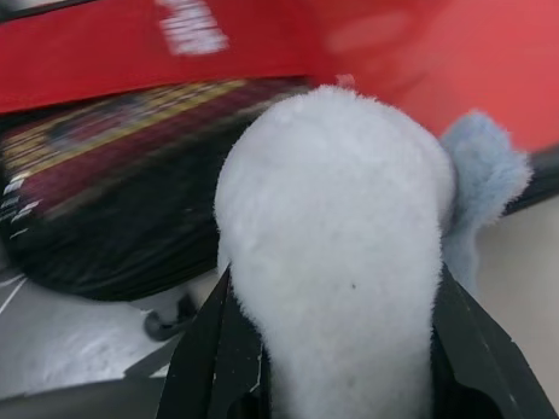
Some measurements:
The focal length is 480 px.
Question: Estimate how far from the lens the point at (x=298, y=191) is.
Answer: 6.7 cm

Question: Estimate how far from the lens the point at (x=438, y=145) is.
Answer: 9.0 cm

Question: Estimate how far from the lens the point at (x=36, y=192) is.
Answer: 14.4 cm

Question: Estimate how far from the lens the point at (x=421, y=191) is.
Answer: 7.2 cm

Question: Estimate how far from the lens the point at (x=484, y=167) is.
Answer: 9.1 cm

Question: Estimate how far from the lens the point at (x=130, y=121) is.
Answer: 15.2 cm

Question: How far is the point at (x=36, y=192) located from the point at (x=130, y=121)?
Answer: 3.6 cm

